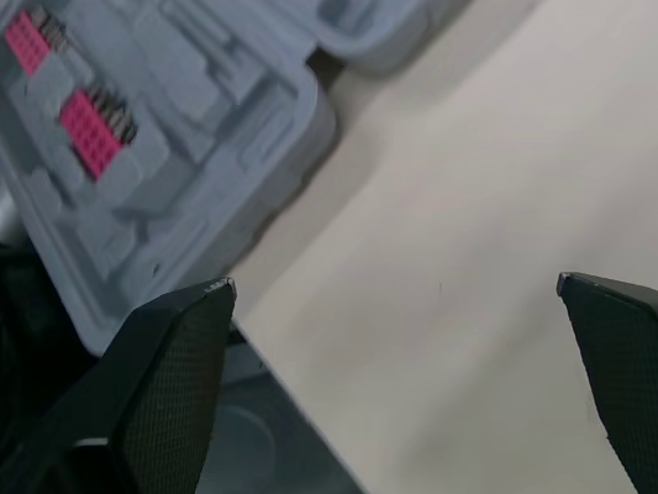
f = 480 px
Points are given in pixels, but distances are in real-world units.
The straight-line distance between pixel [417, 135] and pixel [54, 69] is 16.9cm.
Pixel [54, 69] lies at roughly 21.7cm from the camera.
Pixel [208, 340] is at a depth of 8.7cm.
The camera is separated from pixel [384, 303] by 14.4cm.
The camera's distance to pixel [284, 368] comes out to 15.3cm.
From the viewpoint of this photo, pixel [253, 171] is 14.6cm away.
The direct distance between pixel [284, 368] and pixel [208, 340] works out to 6.9cm.
